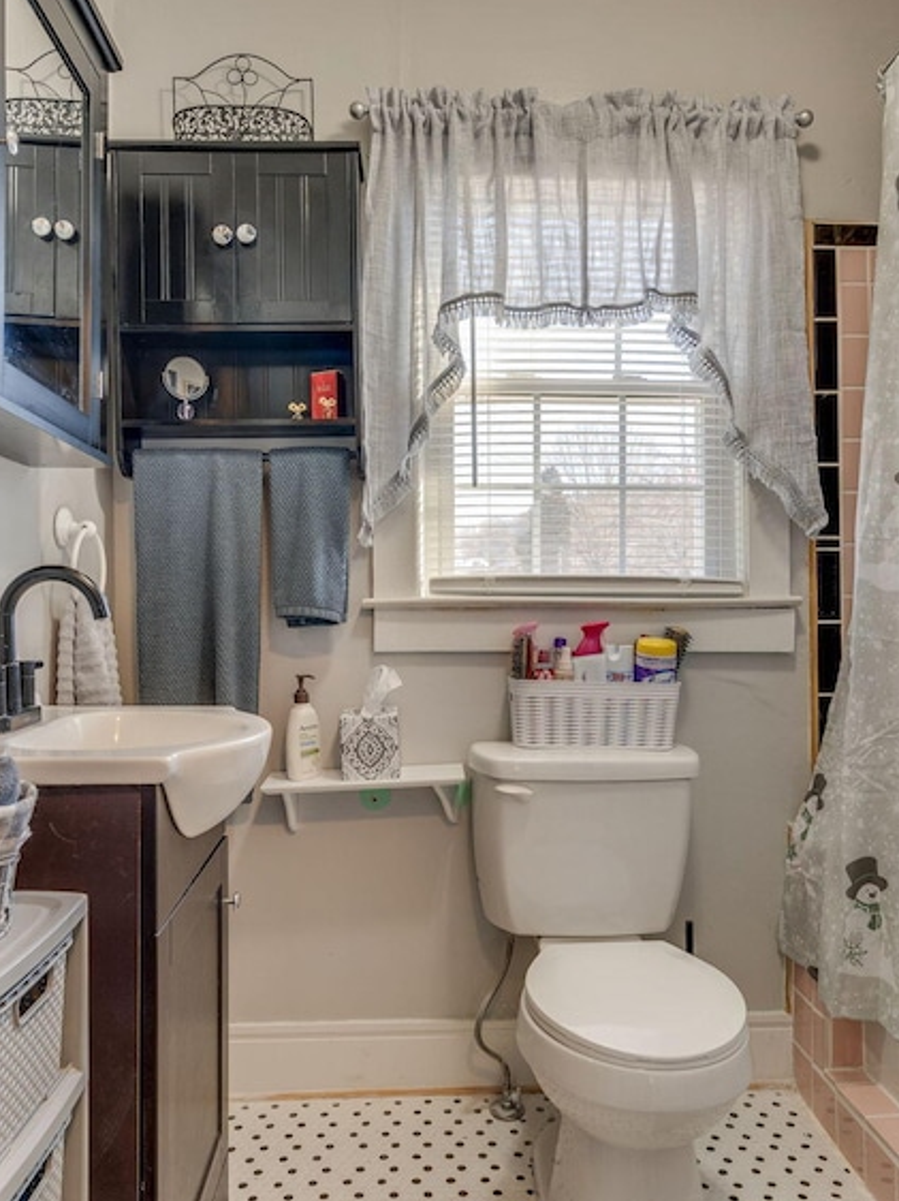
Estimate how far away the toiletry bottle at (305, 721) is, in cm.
181.3
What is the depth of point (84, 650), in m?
1.479
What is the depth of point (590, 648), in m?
1.817
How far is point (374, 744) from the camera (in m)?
1.804
